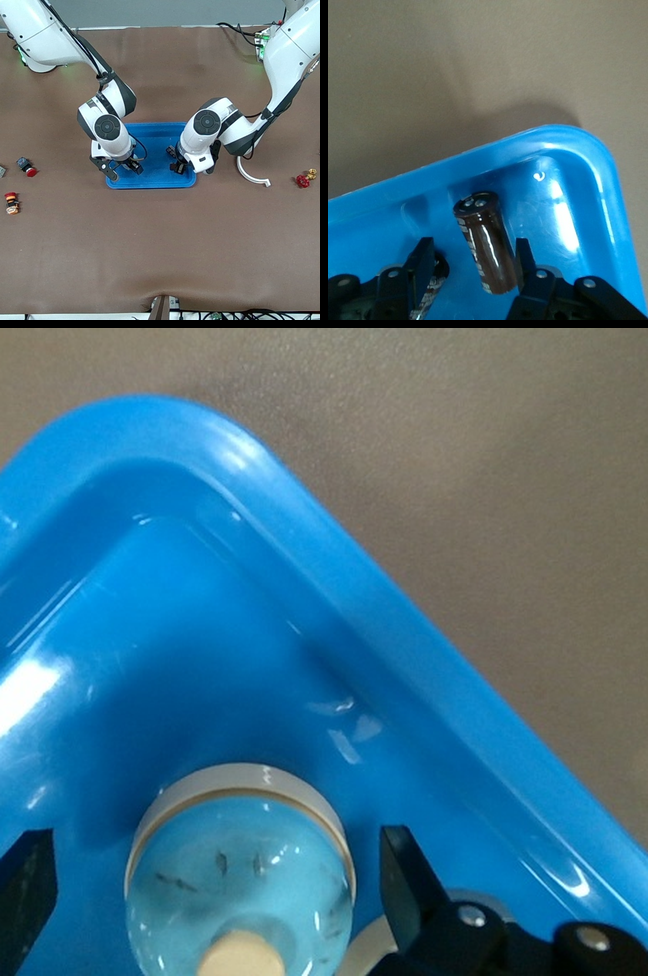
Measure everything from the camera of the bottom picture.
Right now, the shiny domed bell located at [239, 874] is 3.8 centimetres from the gripper tips.
